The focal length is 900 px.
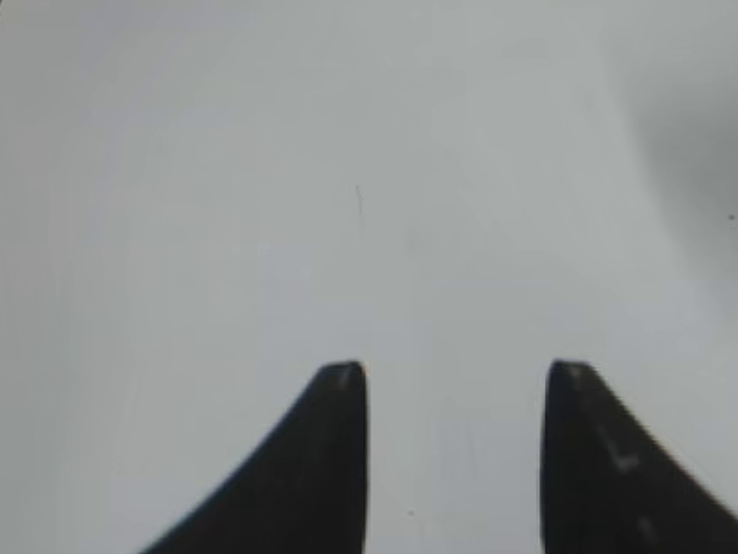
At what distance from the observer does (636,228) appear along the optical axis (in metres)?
0.457

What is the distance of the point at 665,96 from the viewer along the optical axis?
0.515 metres

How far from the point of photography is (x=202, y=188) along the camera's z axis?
51.1cm

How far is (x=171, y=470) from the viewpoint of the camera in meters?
0.406

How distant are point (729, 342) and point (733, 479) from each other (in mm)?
67

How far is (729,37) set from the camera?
0.541 m

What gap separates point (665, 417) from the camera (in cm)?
39.2

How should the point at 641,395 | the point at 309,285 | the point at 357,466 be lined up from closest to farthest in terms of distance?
the point at 357,466 → the point at 641,395 → the point at 309,285

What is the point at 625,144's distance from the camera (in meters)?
0.495

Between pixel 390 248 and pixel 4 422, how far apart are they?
195mm

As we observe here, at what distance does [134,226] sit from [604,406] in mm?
425

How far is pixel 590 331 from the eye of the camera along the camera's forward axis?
423 millimetres

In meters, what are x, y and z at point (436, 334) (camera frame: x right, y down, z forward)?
(0.032, 0.027, 0.432)

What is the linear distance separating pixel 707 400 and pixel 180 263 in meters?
0.267

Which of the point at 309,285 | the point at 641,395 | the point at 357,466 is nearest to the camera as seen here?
the point at 357,466

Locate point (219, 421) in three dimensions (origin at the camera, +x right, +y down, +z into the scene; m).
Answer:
(-0.066, 0.063, 0.418)

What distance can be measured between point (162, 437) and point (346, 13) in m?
0.317

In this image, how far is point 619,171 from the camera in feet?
1.584

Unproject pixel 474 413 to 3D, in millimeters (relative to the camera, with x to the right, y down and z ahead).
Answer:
(47, 60, 404)

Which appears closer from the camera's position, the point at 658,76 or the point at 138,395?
the point at 138,395

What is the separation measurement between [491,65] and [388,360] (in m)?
0.220

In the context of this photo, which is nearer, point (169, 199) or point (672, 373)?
point (672, 373)

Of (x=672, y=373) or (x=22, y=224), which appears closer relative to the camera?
(x=672, y=373)
